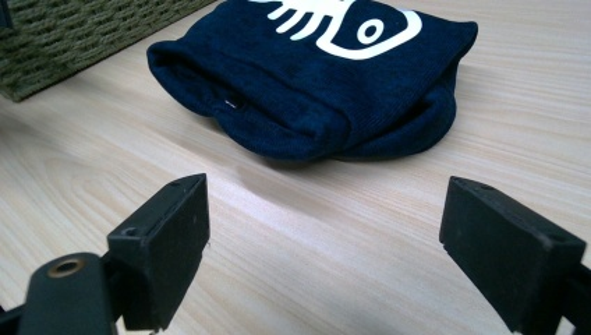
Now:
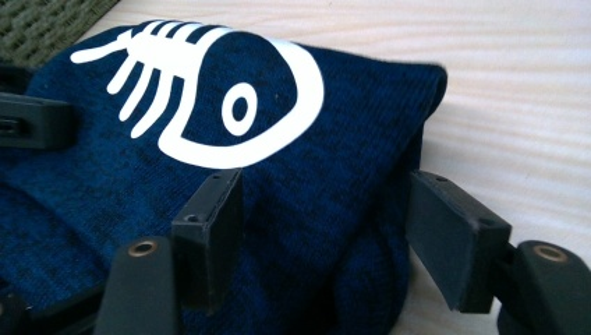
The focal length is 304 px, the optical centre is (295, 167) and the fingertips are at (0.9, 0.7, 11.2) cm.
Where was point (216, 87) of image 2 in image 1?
[356, 20]
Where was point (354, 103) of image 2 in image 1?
[437, 29]
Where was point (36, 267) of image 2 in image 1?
[256, 81]
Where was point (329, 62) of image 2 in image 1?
[423, 14]
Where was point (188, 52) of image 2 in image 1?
[337, 4]
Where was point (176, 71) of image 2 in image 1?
[326, 13]
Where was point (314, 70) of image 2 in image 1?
[416, 16]
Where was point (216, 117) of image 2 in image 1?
[353, 35]
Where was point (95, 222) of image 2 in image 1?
[285, 68]
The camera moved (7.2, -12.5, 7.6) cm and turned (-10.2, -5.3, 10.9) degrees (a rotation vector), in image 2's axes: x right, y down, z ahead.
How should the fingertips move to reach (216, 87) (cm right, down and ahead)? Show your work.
Same point in image 1: (356, 20)
Lens distortion: small
Corrected for the turn = (356, 20) rotated by (10.2, 5.3, -10.9) degrees = (356, -71)
Parallax in y = -71 − 87 = -158 px
Pixels from centre = -71 − 167 = -238 px
Depth = (focal length × move down − pixels from centre × move ahead) / parallax = (304 × (-12.5) − (-238) × 7.6) / (-158) = (-3800 − (-1808.8)) / (-158) = -1991.2 / (-158) = 12.6 cm
Right of the camera = (x − centre x) × depth / focal length = (216 − 295) × 12.6 / 304 = -3.3 cm
Down from the camera = (y − centre y) × depth / focal length = (87 − 167) × 12.6 / 304 = -3.3 cm
From the fingertips = (right, down, depth) − fingertips = (-3.3, -3.3, 12.6) − (0.9, 0.7, 11.2) = (-4.2, -4.0, 1.4) cm
If I closed now, would that point be between the fingertips? no
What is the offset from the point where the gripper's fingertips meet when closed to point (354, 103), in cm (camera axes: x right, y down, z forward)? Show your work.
Same point in image 1: (437, 29)
Lens distortion: small
Corrected for the turn = (437, 29) rotated by (10.2, 5.3, -10.9) degrees = (452, -85)
Parallax in y = -85 − 103 = -188 px
Pixels from centre = -85 − 167 = -252 px
Depth = (focal length × move down − pixels from centre × move ahead) / parallax = (304 × (-12.5) − (-252) × 7.6) / (-188) = (-3800 − (-1915.2)) / (-188) = -1884.8 / (-188) = 10.0 cm
Right of the camera = (x − centre x) × depth / focal length = (354 − 295) × 10.0 / 304 = 1.9 cm
Down from the camera = (y − centre y) × depth / focal length = (103 − 167) × 10.0 / 304 = -2.1 cm
From the fingertips = (right, down, depth) − fingertips = (1.9, -2.1, 10.0) − (0.9, 0.7, 11.2) = (1.0, -2.8, -1.2) cm
If I closed now, would that point be between the fingertips? no
